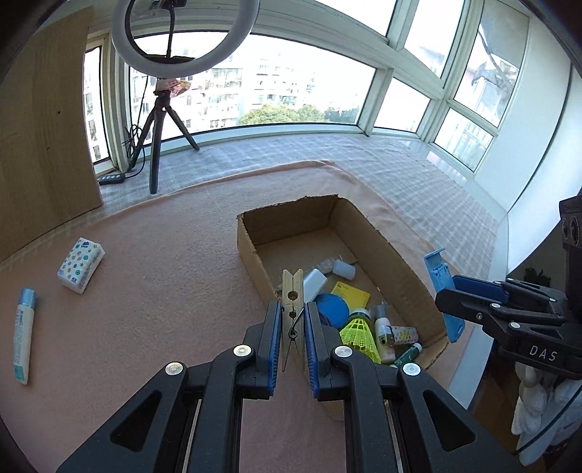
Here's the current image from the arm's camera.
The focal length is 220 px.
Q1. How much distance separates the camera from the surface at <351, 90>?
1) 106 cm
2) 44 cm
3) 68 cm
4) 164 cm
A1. 3

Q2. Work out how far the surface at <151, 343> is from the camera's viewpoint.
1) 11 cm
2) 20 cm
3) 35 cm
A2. 2

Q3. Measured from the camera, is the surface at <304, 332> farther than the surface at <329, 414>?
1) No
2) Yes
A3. 1

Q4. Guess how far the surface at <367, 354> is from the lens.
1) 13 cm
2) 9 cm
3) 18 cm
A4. 3

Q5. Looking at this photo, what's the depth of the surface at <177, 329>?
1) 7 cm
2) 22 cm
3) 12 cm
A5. 2

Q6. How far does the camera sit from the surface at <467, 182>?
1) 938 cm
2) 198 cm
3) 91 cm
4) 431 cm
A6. 3

